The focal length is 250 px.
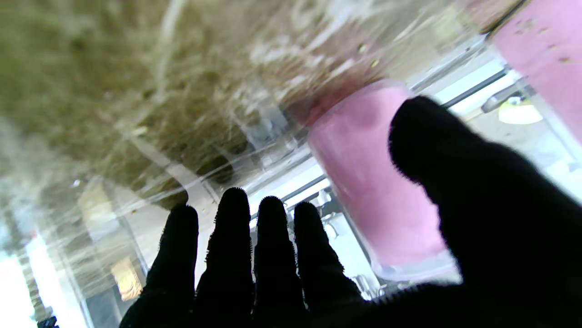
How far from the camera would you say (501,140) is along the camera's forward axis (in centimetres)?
31.3

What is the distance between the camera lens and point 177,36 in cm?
4.2

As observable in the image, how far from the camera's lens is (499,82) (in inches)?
12.54

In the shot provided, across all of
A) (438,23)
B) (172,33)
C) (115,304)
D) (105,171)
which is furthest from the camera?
(115,304)

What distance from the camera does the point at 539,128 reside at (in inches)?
11.72

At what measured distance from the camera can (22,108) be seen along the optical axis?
0.127ft

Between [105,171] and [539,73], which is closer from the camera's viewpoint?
[105,171]

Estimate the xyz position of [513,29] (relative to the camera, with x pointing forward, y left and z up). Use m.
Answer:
(0.130, -0.124, 0.071)

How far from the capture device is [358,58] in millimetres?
87

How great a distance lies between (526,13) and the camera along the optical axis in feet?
0.396

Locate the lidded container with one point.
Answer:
(377, 181)

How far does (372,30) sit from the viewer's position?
7.4 cm

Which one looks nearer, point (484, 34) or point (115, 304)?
point (484, 34)

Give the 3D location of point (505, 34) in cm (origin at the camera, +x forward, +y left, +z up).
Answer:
(13.5, -12.3, 7.1)

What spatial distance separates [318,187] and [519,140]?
0.865ft

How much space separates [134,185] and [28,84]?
5.7 cm

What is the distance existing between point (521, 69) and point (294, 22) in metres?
0.159

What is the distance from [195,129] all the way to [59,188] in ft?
0.126
